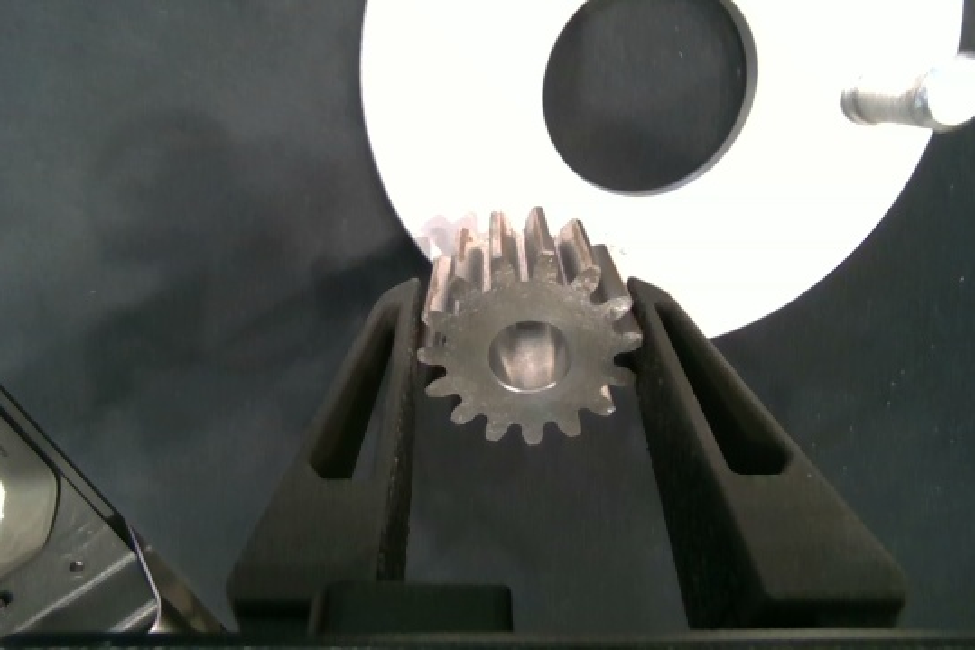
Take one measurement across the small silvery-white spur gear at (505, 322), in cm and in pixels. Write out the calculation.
Real size ≈ 3.9 cm
Edge pixels: (423, 314), (642, 336)
Size in the image = sqrt((642 - 423)^2 + (336 - 314)^2) = 220 px
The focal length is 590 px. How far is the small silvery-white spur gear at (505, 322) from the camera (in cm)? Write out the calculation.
Distance from the camera = focal length * real size / size in the image = 590 * 3.9 / 220 = 10.5 cm
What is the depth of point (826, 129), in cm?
13.7
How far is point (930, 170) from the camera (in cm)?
14.8
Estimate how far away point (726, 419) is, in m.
0.09
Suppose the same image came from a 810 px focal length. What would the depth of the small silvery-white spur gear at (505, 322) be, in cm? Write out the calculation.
Distance from the camera = focal length * real size / size in the image = 810 * 3.9 / 220 = 14.4 cm
